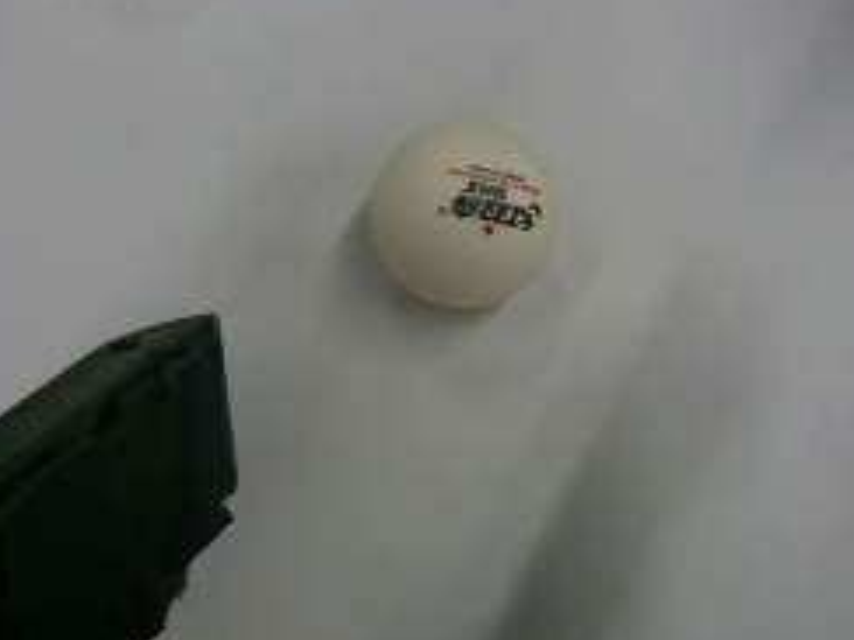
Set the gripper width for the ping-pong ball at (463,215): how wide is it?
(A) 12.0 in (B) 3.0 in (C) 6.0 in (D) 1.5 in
D
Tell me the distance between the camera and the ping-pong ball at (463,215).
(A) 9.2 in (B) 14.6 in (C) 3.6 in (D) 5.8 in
D
